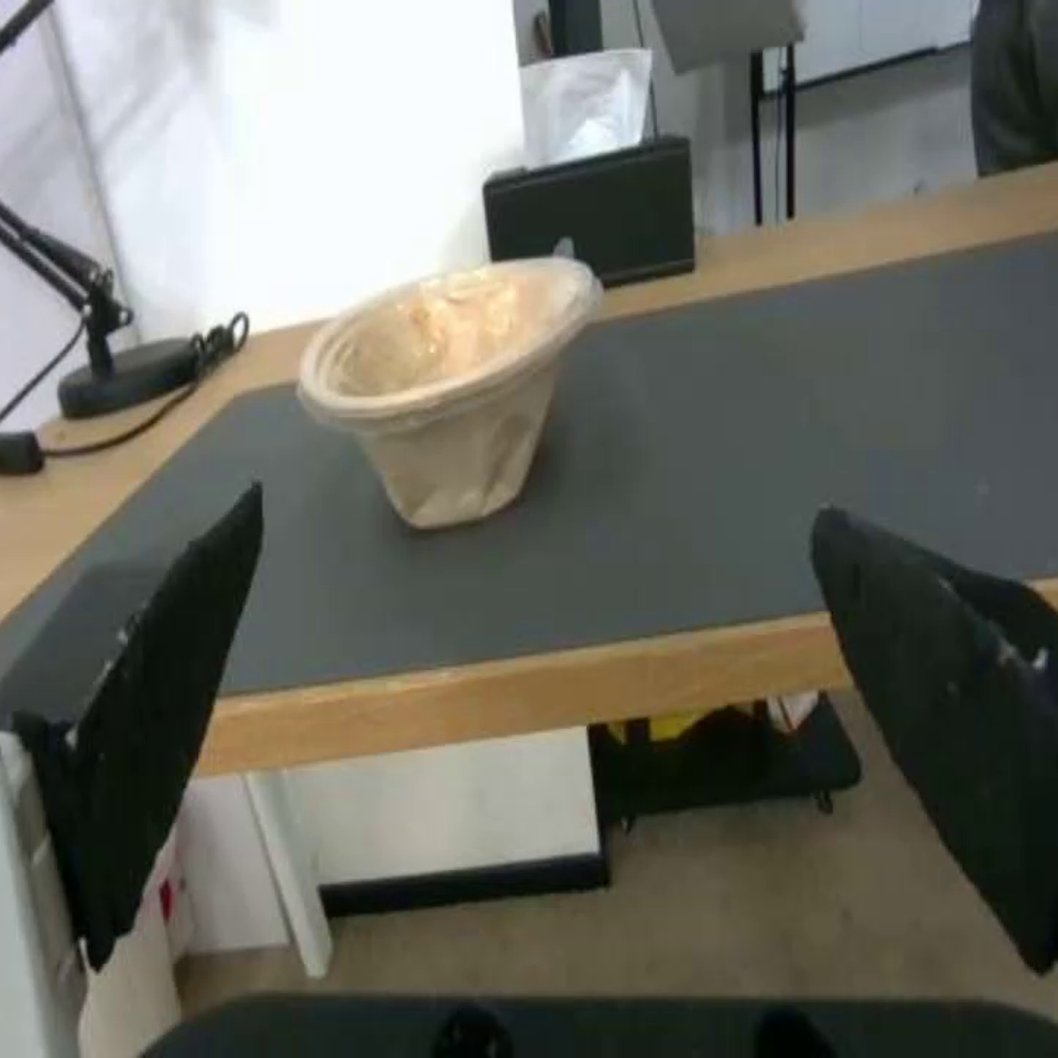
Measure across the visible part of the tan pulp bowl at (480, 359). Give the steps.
Physical size ≈ 14.4 cm
Edges: (366, 458), (588, 268)
Apparent size = √((588 − 366)² + (458 − 268)²) = 292 px
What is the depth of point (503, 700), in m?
0.272
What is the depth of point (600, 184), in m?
0.676
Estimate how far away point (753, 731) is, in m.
1.289
